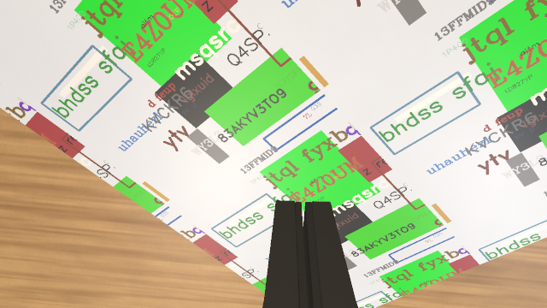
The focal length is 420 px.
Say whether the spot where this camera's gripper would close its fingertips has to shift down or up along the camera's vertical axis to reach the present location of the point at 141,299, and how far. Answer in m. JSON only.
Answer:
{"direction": "down", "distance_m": 0.074}

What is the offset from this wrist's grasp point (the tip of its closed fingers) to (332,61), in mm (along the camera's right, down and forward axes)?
(15, -51, 51)

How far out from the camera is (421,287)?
236mm

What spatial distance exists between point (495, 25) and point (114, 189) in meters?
0.177

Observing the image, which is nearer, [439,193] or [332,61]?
[332,61]

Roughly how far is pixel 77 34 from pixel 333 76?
3.86 inches

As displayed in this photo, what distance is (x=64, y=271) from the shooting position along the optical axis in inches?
9.71

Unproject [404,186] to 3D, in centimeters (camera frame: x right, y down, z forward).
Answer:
(6.0, 1.5, 19.2)

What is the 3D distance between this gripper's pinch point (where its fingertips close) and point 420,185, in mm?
104

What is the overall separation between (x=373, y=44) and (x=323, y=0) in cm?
2.5

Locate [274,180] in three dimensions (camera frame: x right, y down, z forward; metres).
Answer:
(0.001, 0.012, 0.194)

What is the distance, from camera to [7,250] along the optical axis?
9.34 inches

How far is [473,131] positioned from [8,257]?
0.836 feet

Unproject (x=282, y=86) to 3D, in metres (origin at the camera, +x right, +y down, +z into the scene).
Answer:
(0.004, -0.026, 0.165)

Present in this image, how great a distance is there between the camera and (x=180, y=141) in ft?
0.603

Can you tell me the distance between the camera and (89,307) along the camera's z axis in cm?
26.8

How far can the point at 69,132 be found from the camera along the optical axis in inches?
7.24

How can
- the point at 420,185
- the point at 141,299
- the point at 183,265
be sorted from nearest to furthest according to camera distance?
the point at 420,185
the point at 183,265
the point at 141,299

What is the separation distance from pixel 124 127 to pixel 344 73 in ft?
0.315

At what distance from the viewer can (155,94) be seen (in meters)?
0.170

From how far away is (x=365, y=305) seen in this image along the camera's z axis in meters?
0.250

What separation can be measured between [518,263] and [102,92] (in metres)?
0.221

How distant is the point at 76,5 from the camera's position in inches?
5.89

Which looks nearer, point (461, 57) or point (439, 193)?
point (461, 57)

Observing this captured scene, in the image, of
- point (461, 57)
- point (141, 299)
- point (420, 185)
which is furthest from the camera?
point (141, 299)

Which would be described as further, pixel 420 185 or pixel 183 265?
pixel 183 265

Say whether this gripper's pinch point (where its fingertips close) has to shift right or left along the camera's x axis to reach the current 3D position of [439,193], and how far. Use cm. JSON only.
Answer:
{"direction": "right", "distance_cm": 7.0}
